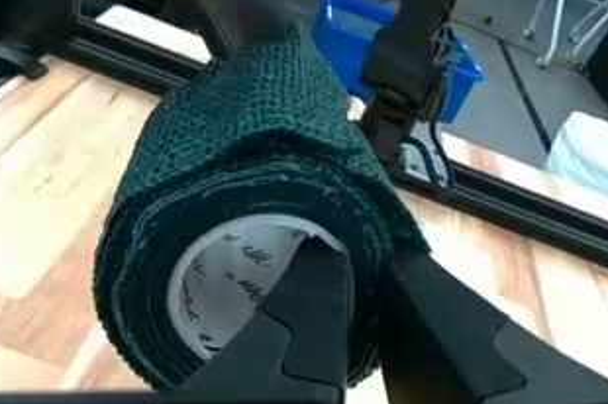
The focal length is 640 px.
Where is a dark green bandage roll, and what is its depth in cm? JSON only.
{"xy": [242, 218], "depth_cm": 10.0}
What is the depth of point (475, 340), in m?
0.069
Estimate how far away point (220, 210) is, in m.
0.100
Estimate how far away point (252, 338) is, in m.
0.068
